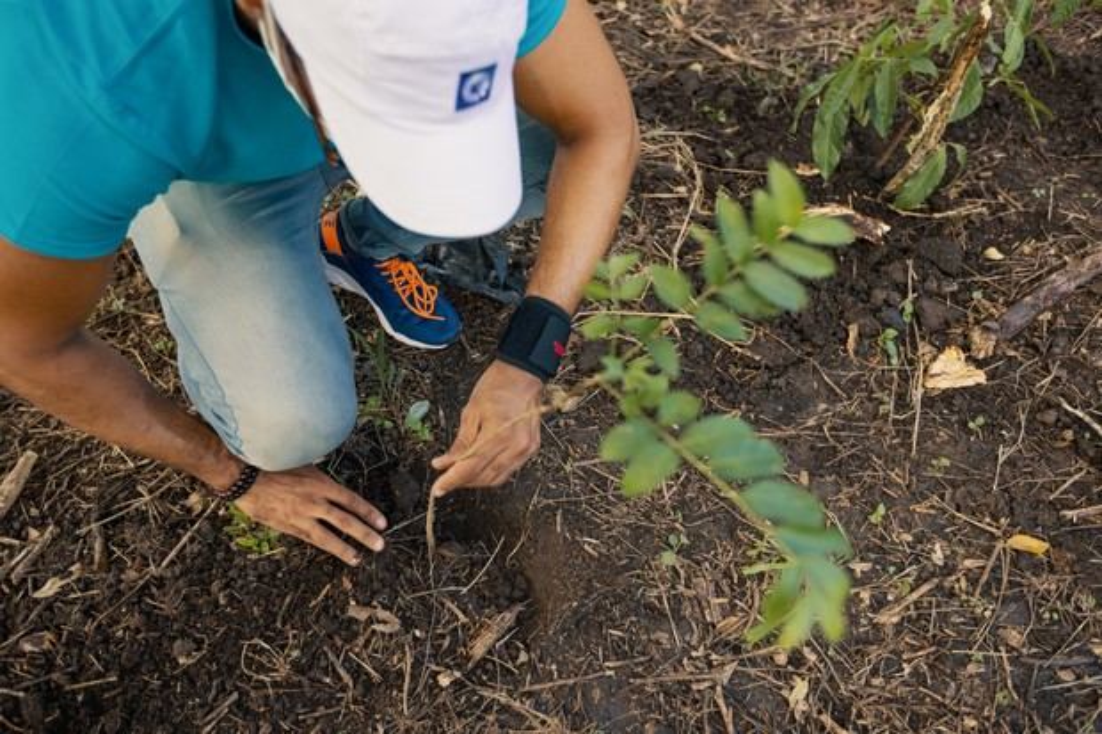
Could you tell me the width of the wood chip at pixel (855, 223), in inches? From the image, the width of the wood chip at pixel (855, 223) is estimated at 1.3 inches.
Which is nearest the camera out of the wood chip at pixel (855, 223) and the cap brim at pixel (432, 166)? In this photo, of the wood chip at pixel (855, 223) and the cap brim at pixel (432, 166), the one closer to the camera is the cap brim.
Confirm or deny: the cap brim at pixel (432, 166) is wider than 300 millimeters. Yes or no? no
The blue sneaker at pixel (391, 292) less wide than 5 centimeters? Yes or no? no
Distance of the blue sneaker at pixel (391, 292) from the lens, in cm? Relative to the camera, the blue sneaker at pixel (391, 292) sits at a depth of 218.3 centimeters.
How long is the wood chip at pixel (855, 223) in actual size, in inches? The object referred to as the wood chip at pixel (855, 223) is roughly 4.7 inches long.
